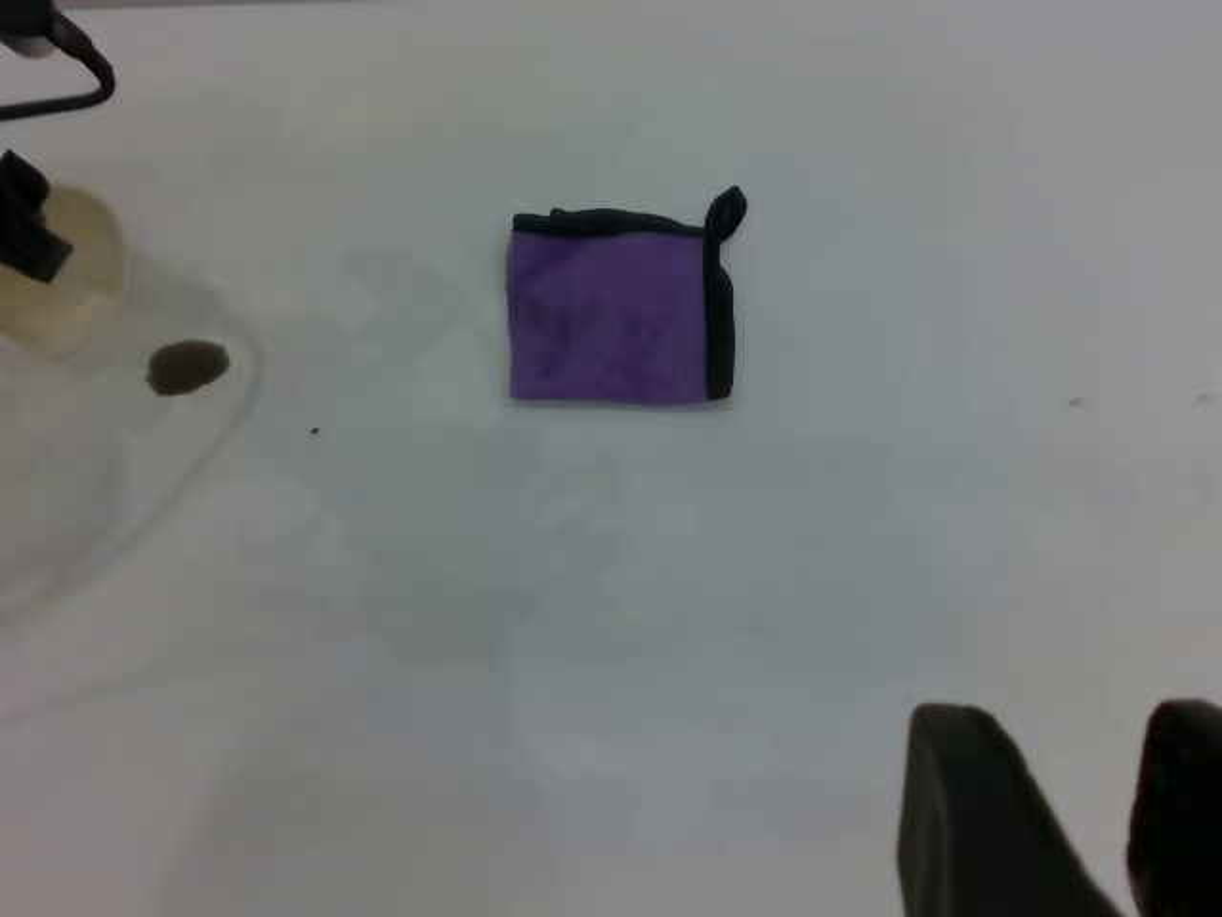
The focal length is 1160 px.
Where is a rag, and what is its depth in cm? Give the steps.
Pixel: (615, 316)
Edges: (506, 297), (732, 297)
Span in the image = 732 - 506 = 226 px
True span ≈ 11.8 cm
Distance from the camera = focal length * true span / span in the image = 1160 * 11.8 / 226 = 60.6 cm
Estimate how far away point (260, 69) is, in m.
0.717
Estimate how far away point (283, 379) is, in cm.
59.8
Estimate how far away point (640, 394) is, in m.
0.576
